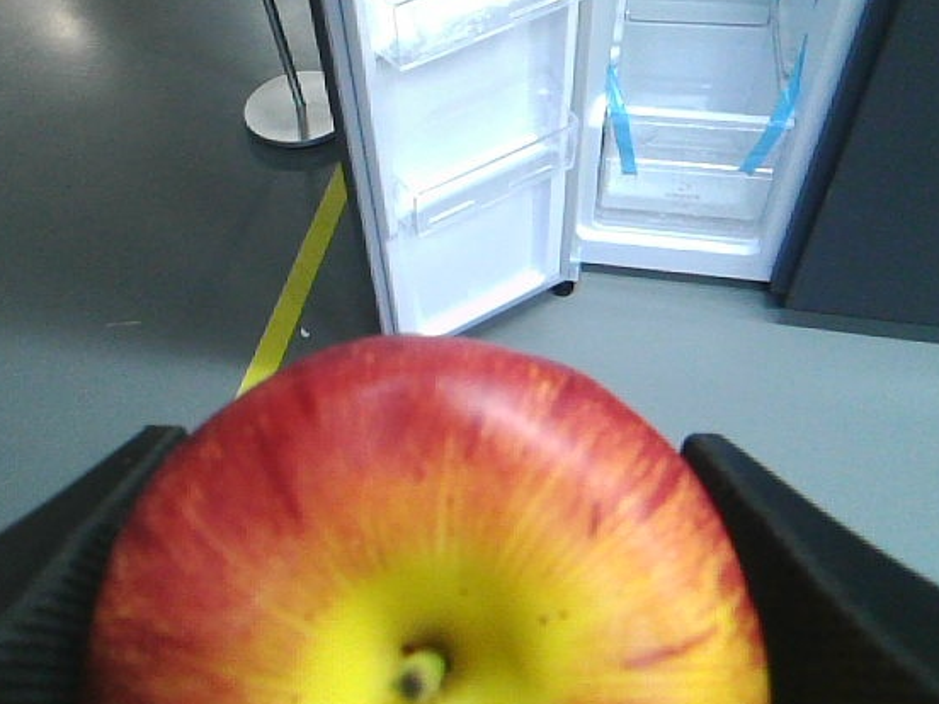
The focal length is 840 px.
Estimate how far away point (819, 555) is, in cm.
8.3
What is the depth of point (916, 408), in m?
1.365
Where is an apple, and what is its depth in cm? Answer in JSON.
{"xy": [431, 548], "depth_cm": 8.3}
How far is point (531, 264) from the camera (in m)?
1.461
